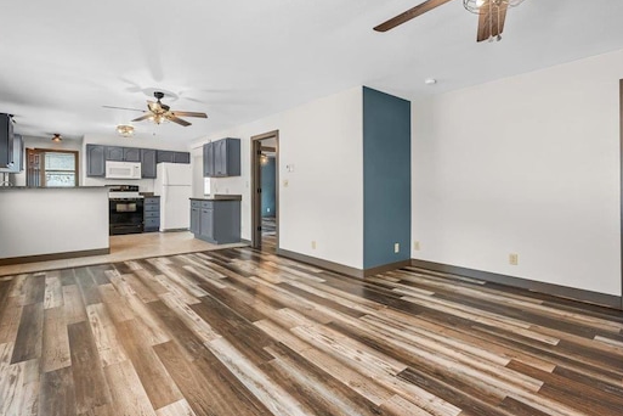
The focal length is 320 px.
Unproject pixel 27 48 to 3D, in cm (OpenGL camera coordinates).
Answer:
(-255, 143, -258)

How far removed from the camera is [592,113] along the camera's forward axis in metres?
3.16

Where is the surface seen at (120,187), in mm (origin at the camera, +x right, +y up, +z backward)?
(-4734, 505, -7513)

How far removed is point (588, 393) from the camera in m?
1.83

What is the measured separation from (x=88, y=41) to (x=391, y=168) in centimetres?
355

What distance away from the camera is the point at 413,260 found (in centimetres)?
459

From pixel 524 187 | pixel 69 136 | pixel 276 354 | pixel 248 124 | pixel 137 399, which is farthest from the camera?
pixel 69 136

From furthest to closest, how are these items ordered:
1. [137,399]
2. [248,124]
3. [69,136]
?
[69,136] → [248,124] → [137,399]

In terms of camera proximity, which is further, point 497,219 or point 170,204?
point 170,204

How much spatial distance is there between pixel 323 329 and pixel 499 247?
2482 mm

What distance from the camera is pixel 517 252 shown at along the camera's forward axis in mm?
3685

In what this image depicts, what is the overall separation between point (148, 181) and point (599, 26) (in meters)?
8.61

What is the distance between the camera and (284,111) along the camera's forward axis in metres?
5.00

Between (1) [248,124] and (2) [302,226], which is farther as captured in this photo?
(1) [248,124]

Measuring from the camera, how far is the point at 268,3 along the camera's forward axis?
2059 millimetres

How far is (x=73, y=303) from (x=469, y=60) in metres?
4.40

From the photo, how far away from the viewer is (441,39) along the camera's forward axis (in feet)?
8.74

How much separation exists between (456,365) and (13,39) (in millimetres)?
4137

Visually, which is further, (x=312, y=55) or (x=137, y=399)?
(x=312, y=55)

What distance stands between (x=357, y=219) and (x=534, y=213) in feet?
6.04

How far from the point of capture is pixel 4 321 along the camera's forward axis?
2.42 meters

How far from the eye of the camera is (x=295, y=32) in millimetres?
2474

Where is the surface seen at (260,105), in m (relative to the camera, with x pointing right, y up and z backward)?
(-0.78, 1.56, -4.65)
